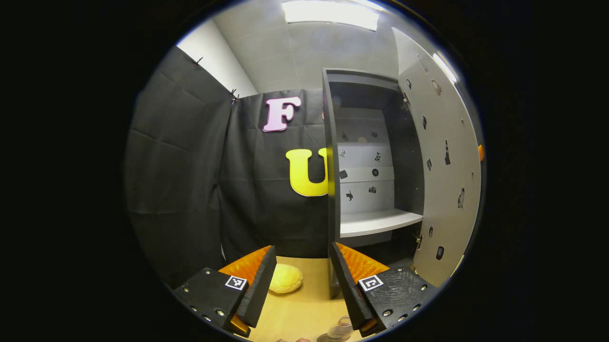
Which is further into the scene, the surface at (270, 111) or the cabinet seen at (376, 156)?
surface at (270, 111)
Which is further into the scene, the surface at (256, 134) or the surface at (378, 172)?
surface at (256, 134)
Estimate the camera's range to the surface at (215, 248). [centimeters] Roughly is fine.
84
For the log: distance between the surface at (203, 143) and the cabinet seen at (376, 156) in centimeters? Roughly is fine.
114
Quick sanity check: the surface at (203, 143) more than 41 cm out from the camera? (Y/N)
Y
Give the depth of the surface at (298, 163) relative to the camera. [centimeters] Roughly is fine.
94
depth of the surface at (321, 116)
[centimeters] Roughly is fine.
104
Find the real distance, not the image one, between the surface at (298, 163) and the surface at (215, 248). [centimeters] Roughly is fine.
93
